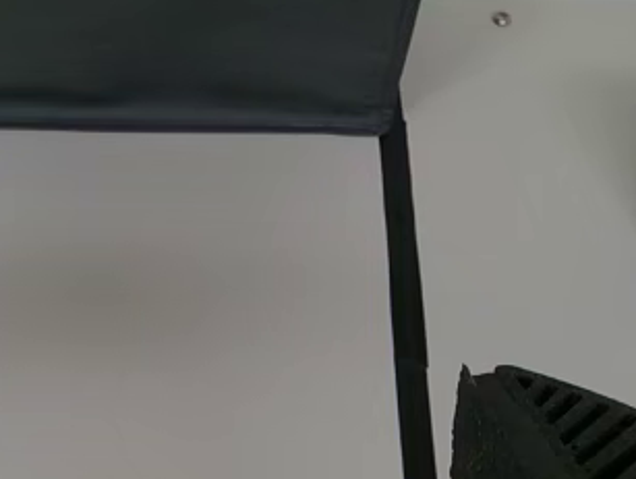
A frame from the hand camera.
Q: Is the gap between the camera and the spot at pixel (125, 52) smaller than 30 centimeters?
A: no
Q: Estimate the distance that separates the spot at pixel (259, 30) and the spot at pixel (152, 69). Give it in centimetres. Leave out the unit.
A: 7.3
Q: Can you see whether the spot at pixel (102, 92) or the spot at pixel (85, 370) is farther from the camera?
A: spot at pixel (102, 92)
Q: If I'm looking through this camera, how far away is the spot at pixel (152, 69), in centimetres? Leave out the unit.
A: 51.0
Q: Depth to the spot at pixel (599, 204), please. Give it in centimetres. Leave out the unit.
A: 54.9
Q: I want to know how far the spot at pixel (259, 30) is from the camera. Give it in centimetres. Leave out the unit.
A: 49.0
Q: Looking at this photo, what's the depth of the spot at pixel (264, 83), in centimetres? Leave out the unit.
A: 52.4
